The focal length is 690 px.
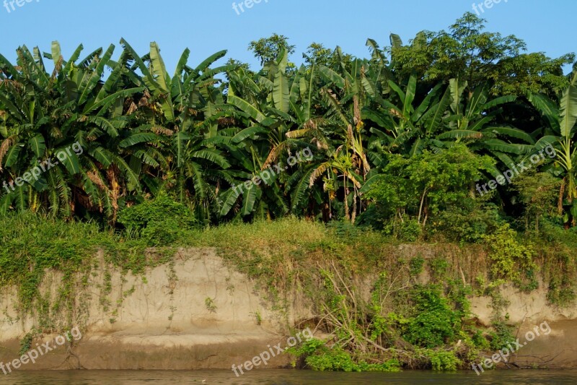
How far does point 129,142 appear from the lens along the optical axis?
60.6ft

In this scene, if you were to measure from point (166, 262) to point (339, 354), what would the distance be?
4.60 m

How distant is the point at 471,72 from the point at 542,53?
6.69 feet

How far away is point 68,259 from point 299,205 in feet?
22.1

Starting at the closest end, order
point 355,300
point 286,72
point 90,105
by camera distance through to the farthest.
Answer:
point 355,300
point 90,105
point 286,72

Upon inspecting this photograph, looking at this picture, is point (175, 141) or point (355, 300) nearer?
point (355, 300)

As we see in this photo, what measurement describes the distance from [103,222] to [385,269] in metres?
8.45

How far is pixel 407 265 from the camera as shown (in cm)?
1590

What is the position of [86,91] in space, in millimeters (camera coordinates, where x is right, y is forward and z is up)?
(-5377, 18219, 2684)

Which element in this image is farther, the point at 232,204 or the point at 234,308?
the point at 232,204

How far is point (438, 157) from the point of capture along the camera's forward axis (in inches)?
655

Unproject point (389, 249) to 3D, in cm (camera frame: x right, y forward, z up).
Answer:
(238, 1609, -134)

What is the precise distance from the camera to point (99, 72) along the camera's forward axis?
738 inches

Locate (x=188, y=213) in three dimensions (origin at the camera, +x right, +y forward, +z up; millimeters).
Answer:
(-2587, 17750, -542)

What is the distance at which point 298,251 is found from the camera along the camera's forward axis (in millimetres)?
16047

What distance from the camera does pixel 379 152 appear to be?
776 inches

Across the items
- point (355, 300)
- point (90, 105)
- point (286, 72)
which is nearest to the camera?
point (355, 300)

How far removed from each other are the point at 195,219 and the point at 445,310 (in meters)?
6.94

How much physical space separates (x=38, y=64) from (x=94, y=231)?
19.0ft

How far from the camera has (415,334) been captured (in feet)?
48.0

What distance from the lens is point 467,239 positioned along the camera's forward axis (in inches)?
642

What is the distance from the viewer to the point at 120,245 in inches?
628
